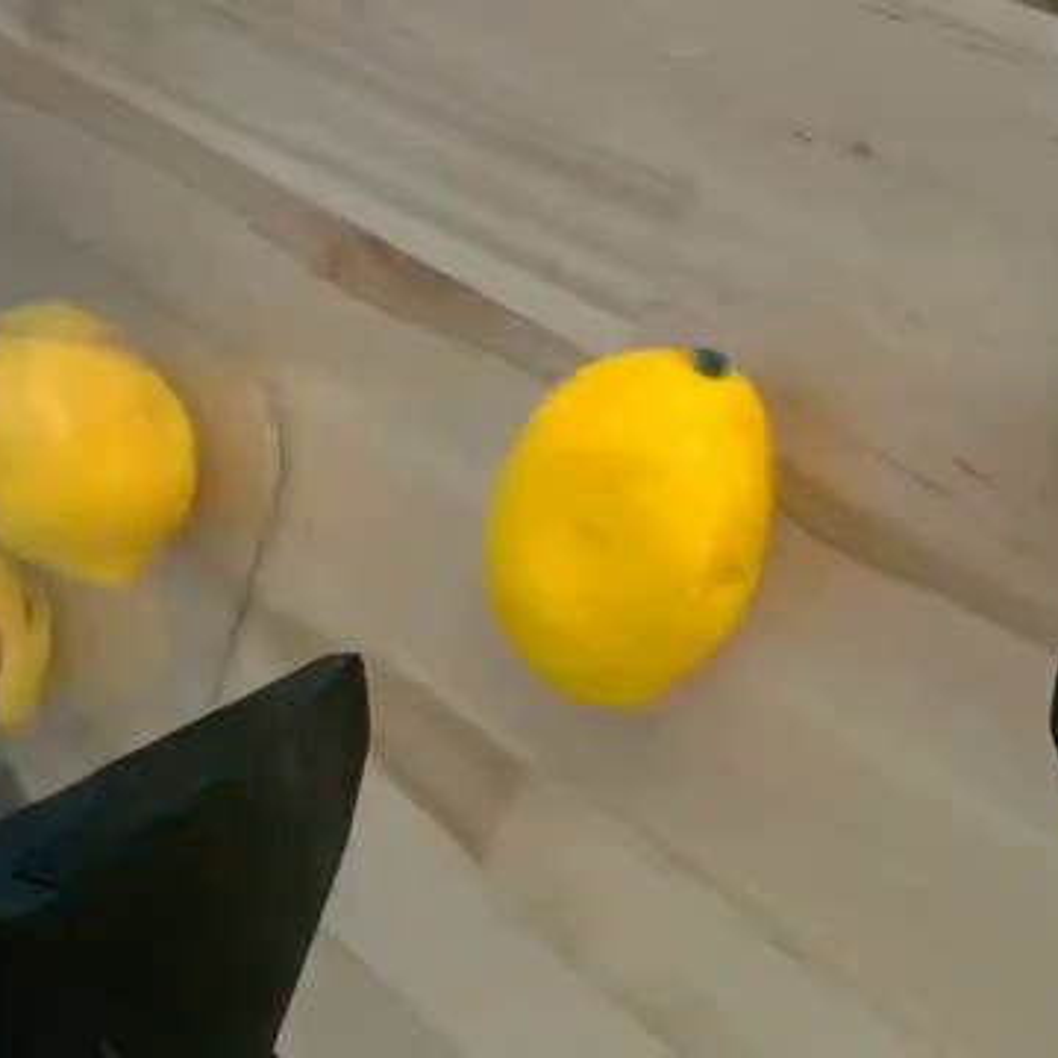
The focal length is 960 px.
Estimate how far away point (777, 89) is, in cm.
18.1
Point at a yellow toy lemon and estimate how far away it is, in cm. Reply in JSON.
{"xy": [633, 498], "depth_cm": 15.8}
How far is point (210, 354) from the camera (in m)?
0.258
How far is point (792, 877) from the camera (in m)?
0.199
